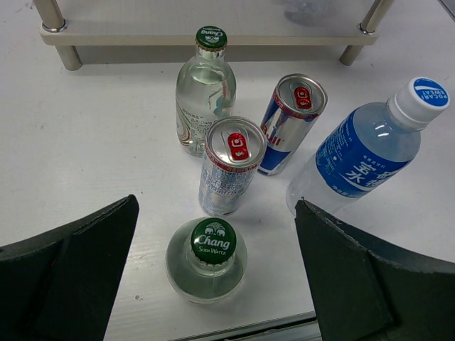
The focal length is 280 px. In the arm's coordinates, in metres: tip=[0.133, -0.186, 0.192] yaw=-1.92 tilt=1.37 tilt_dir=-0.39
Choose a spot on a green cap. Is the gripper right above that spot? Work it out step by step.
Green cap: pixel (214, 238)
Where the gripper would land: (211, 216)
Error right in the image ≈ 0.002 m
Error up in the image ≈ -0.013 m
Image right, in the arm's axes = (cos(yaw), sin(yaw)) = (cos(-1.92), sin(-1.92)) = (-0.342, -0.940)
Image up, in the arm's axes = (-sin(yaw), cos(yaw)) = (0.940, -0.342)
Move = error right × image right + error up × image up = 0.002 × (-0.342, -0.940) + (-0.013) × (0.940, -0.342) = (-0.013, 0.003) m
Target = tip + move = (0.133, -0.186) + (-0.013, 0.003) = (0.120, -0.183) m
Distance to move = √((-0.013)² + 0.003²) = 0.013 m
Lined up (within 0.02 m)? 0.013 < 0.02, so yes
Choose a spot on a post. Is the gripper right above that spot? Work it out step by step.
Post: pixel (368, 25)
Where the gripper would land: (211, 216)
Error right in the image ≈ 0.242 m
Error up in the image ≈ 0.351 m
Image right, in the arm's axes = (cos(yaw), sin(yaw)) = (cos(-1.92), sin(-1.92)) = (-0.342, -0.940)
Image up, in the arm's axes = (-sin(yaw), cos(yaw)) = (0.940, -0.342)
Move = error right × image right + error up × image up = 0.242 × (-0.342, -0.940) + 0.351 × (0.940, -0.342) = (0.247, -0.348) m
Target = tip + move = (0.133, -0.186) + (0.247, -0.348) = (0.380, -0.534) m
Distance to move = √(0.247² + (-0.348)²) = 0.427 m
Lined up (within 0.02 m)? 0.427 ≥ 0.02, so no
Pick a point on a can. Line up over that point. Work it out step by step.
Can: pixel (297, 103)
Where the gripper would land: (211, 216)
Error right in the image ≈ 0.081 m
Error up in the image ≈ 0.128 m
Image right, in the arm's axes = (cos(yaw), sin(yaw)) = (cos(-1.92), sin(-1.92)) = (-0.342, -0.940)
Image up, in the arm's axes = (-sin(yaw), cos(yaw)) = (0.940, -0.342)
Move = error right × image right + error up × image up = 0.081 × (-0.342, -0.940) + 0.128 × (0.940, -0.342) = (0.093, -0.120) m
Target = tip + move = (0.133, -0.186) + (0.093, -0.120) = (0.226, -0.306) m
Distance to move = √(0.093² + (-0.120)²) = 0.152 m
Already lined up (within 0.02 m)? 0.152 ≥ 0.02, so no
